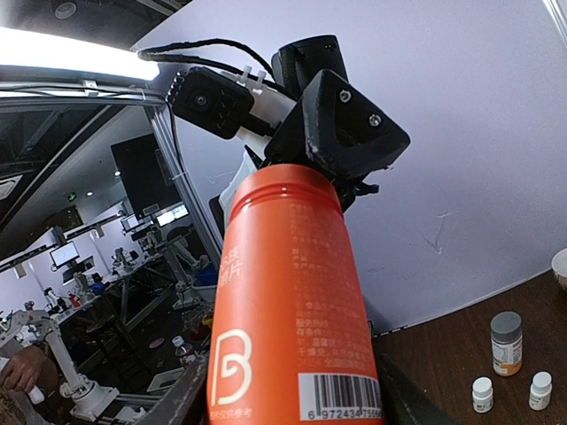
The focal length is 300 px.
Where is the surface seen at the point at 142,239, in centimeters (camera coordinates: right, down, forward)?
(-203.4, 40.6, 385.7)

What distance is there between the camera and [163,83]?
2.161 ft

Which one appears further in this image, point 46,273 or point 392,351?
point 46,273

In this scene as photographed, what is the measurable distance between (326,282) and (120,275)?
12.588 ft

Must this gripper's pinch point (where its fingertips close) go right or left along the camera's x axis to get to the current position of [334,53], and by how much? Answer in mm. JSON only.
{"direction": "right", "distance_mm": 38}

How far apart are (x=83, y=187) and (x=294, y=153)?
14.604 feet

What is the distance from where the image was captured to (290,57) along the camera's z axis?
0.235 m

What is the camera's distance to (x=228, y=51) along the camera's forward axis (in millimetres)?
608

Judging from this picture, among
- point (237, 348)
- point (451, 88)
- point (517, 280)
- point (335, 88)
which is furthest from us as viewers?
point (517, 280)

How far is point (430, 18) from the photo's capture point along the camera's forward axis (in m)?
0.503

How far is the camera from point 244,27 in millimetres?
594

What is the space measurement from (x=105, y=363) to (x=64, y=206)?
8.177 feet

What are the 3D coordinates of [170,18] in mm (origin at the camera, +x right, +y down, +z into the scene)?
(-302, -495, 624)

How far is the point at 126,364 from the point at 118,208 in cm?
205.4

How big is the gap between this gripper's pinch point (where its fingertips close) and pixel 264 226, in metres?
0.051

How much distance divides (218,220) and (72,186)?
4328 millimetres

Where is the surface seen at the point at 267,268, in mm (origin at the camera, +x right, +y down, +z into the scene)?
(-6, 17, 85)

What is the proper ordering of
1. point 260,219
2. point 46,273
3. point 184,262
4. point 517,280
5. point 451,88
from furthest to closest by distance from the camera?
1. point 46,273
2. point 184,262
3. point 517,280
4. point 451,88
5. point 260,219

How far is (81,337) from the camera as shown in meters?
2.666

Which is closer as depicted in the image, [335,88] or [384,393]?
[384,393]

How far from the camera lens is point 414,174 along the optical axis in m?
0.603

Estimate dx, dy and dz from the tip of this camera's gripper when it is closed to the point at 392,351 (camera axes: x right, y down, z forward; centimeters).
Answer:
(22.3, 24.8, 48.0)

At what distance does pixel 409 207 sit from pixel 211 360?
62.2 cm

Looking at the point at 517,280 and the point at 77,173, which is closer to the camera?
the point at 517,280

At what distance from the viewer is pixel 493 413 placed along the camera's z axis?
308mm

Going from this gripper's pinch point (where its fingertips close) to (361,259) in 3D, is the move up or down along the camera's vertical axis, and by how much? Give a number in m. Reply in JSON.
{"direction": "down", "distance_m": 0.060}

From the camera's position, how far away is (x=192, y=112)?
0.189 m
